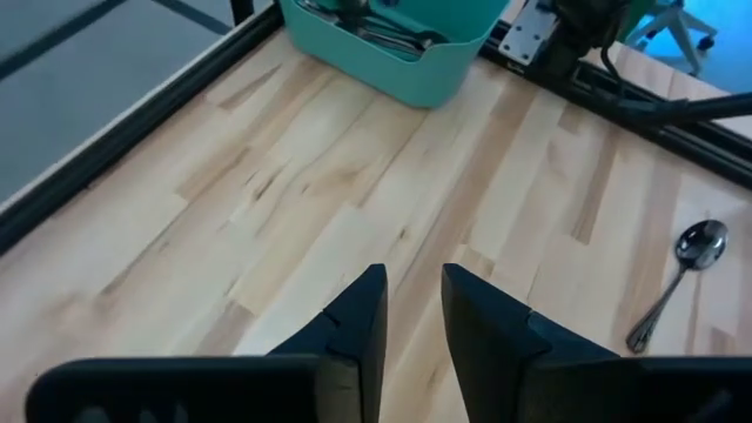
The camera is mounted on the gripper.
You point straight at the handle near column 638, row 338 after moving twenty-six centimetres to the right and twenty centimetres down.
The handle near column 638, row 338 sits thirty-nine centimetres from the camera.
